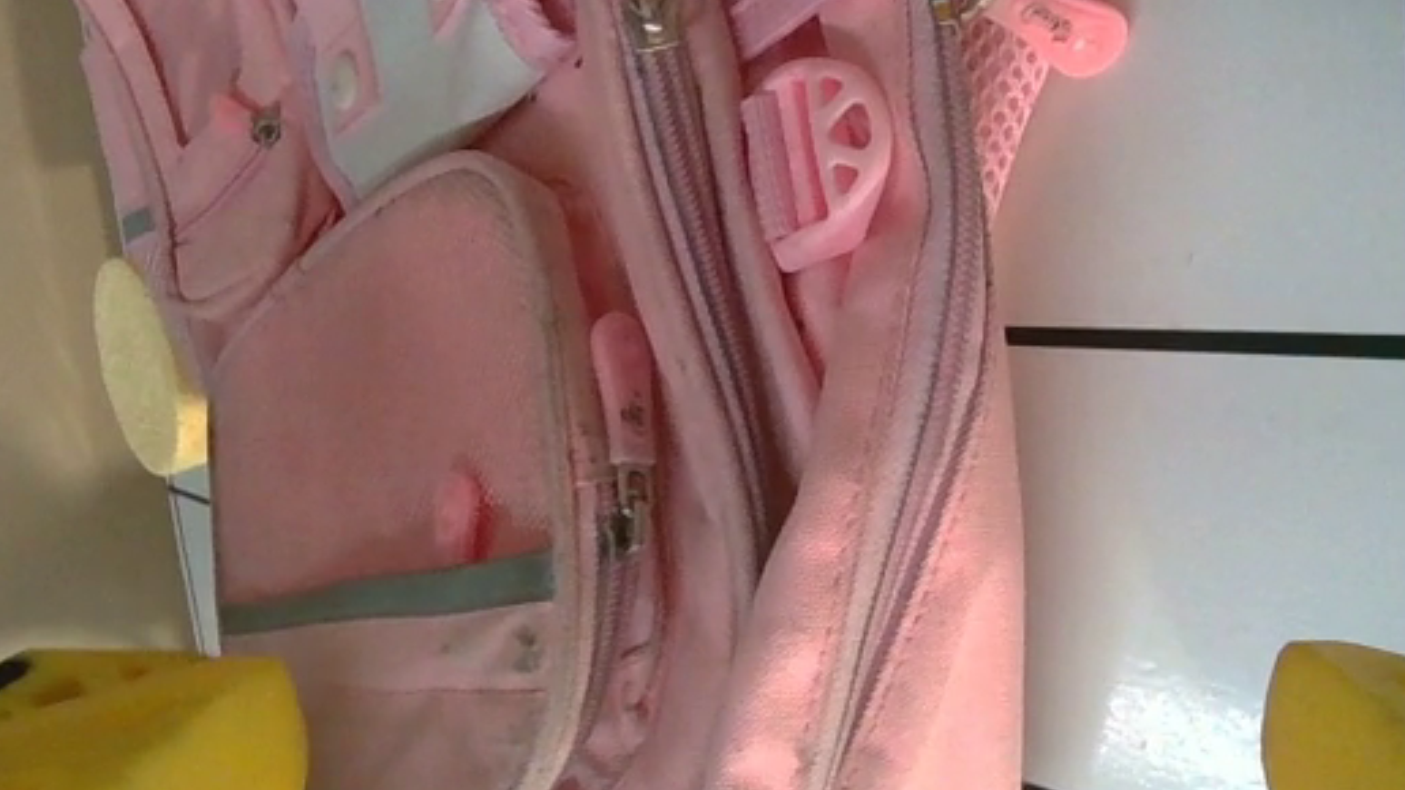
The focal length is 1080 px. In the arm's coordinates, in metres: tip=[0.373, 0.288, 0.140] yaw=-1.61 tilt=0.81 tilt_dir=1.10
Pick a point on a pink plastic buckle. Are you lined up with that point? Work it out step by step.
Pink plastic buckle: at (818, 121)
Spot straight below the gripper: (1280, 420)
Offset right in the image ~ -0.059 m
Offset up in the image ~ 0.052 m
Image right, in the arm's axes = (cos(yaw), sin(yaw)) = (cos(-1.61), sin(-1.61)) = (-0.039, -0.999)
Image up, in the arm's axes = (-sin(yaw), cos(yaw)) = (0.999, -0.039)
Move = offset right * image right + offset up * image up = -0.059 * (-0.039, -0.999) + 0.052 * (0.999, -0.039) = (0.054, 0.057) m
New position = tip + move = (0.373, 0.288) + (0.054, 0.057) = (0.427, 0.345) m
Distance to move = sqrt(0.054**2 + 0.057**2) = 0.079 m
Lined up (within 0.02 m)? 0.079 >= 0.02, so no
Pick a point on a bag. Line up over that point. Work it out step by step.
Bag: at (564, 77)
Spot straight below the gripper: (1280, 420)
Offset right in the image ~ -0.128 m
Offset up in the image ~ 0.062 m
Image right, in the arm's axes = (cos(yaw), sin(yaw)) = (cos(-1.61), sin(-1.61)) = (-0.039, -0.999)
Image up, in the arm's axes = (-sin(yaw), cos(yaw)) = (0.999, -0.039)
Move = offset right * image right + offset up * image up = -0.128 * (-0.039, -0.999) + 0.062 * (0.999, -0.039) = (0.067, 0.125) m
New position = tip + move = (0.373, 0.288) + (0.067, 0.125) = (0.440, 0.413) m
Distance to move = sqrt(0.067**2 + 0.125**2) = 0.142 m
Lined up already (within 0.02 m)? 0.142 >= 0.02, so no
